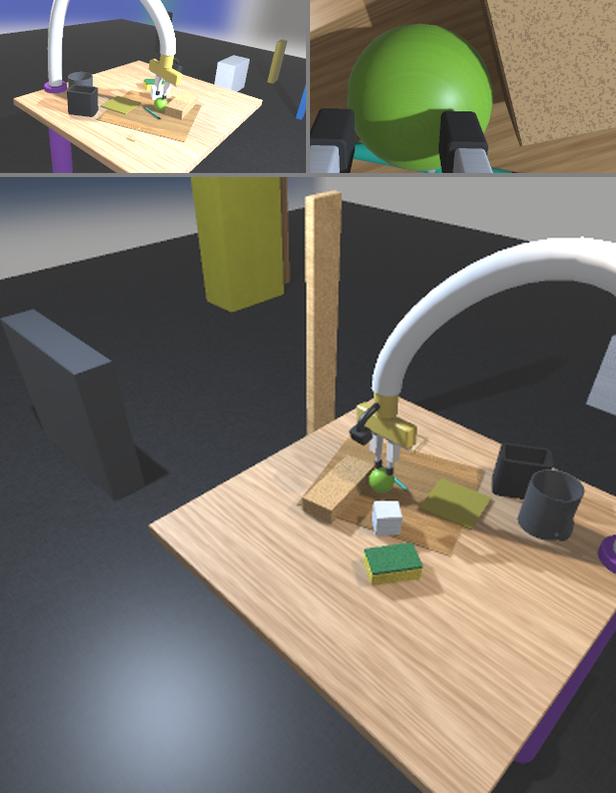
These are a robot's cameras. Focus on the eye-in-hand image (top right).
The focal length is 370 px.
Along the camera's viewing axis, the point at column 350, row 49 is 150 mm out.
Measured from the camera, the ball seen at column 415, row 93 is 105 mm away.
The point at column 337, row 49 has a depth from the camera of 149 mm.
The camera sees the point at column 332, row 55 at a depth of 150 mm.
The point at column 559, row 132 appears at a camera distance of 126 mm.
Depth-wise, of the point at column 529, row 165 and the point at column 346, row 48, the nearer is the point at column 346, row 48.
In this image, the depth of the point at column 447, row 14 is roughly 146 mm.
